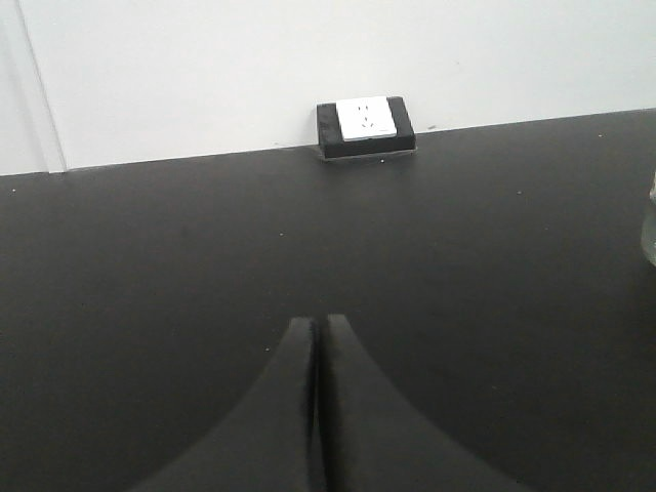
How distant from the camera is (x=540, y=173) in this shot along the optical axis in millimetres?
671

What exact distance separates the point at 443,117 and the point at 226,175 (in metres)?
0.397

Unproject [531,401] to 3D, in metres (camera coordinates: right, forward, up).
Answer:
(0.134, 0.316, -0.111)

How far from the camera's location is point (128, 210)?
659mm

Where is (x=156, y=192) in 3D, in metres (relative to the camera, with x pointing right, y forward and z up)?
(-0.225, 0.717, 0.045)

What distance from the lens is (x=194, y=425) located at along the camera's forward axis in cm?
31.9

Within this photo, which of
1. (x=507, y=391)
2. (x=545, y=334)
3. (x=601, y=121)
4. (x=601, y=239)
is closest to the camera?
(x=507, y=391)

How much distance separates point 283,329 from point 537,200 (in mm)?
363

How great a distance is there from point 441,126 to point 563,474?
700 millimetres

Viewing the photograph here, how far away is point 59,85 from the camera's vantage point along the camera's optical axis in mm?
793

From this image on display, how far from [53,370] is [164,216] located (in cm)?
28.0

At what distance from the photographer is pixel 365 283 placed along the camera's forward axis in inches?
17.89

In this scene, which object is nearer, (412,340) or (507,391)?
(507,391)

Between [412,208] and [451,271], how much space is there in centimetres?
14.9

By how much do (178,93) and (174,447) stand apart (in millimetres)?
634

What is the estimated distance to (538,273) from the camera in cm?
44.9

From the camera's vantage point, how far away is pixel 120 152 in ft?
2.776

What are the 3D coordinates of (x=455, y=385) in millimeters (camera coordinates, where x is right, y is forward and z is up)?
(92, 333, -107)

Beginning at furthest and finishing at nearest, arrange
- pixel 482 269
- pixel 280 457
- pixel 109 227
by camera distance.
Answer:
pixel 109 227
pixel 482 269
pixel 280 457

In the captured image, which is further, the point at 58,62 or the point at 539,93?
the point at 539,93

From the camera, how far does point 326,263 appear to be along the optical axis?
0.494 meters

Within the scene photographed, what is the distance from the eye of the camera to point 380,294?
0.436m

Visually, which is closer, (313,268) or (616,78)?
(313,268)
